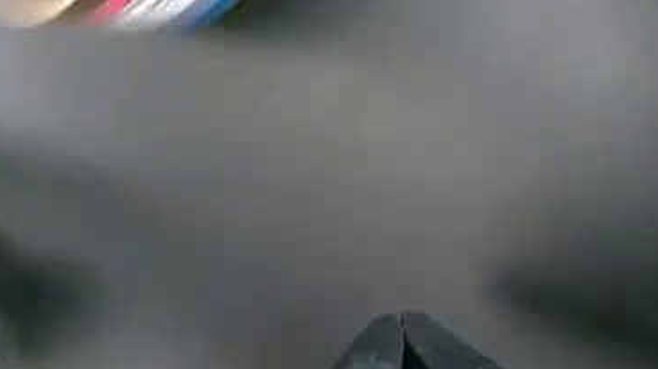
Which one is closer to the lens, the point at (113, 228) or the point at (199, 151), in this image? -> the point at (199, 151)
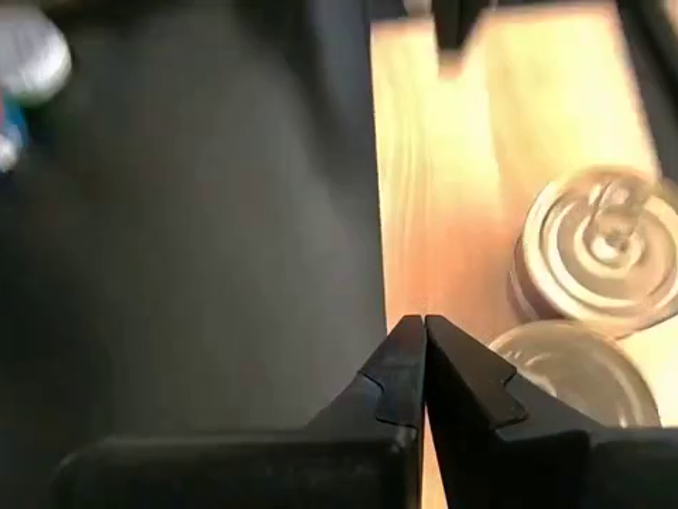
Which one is closer to the lens, the point at (400, 190) or the point at (329, 106), in this image? -> the point at (400, 190)
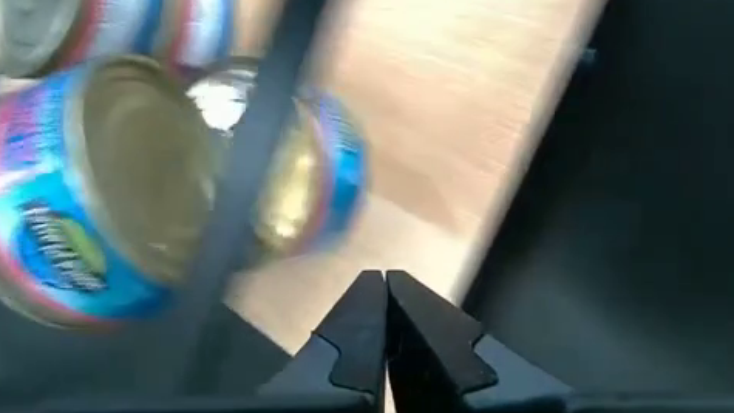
Which one is closer to the lens, the point at (478, 341) or the point at (563, 381), in this image? -> the point at (478, 341)
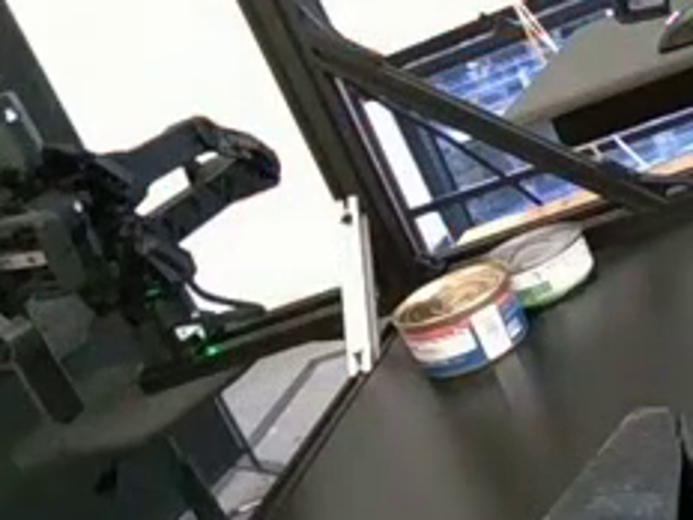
Which one is closer to the lens, the point at (598, 252) or the point at (595, 425), in this image? -> the point at (595, 425)
